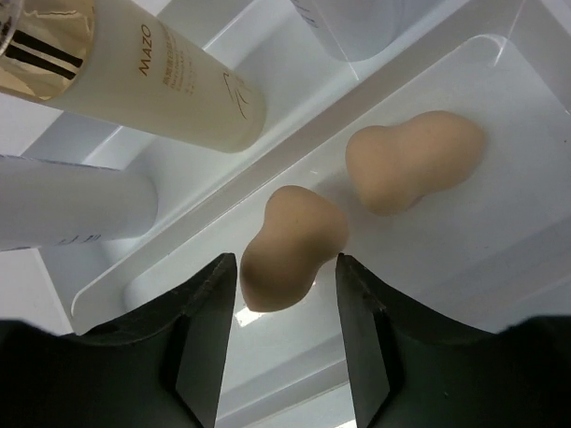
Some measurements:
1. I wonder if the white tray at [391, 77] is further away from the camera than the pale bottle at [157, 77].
yes
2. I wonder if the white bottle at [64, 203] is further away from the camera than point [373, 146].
yes
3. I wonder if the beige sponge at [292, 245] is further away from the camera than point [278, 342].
no
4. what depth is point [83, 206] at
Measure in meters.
0.181 m from the camera.
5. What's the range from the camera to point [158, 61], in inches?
Close to 4.8 in.
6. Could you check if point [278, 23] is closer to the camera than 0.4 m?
yes
